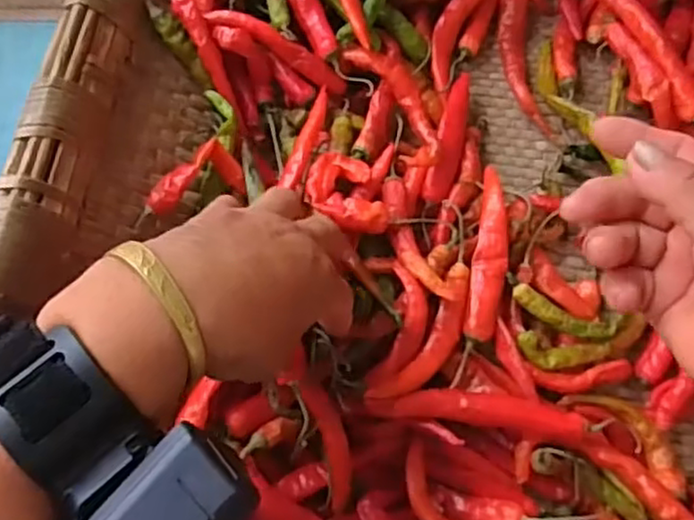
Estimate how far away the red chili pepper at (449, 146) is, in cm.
43.4
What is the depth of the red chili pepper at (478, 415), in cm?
36.3
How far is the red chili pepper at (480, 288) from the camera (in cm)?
39.5
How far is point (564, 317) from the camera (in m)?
0.380
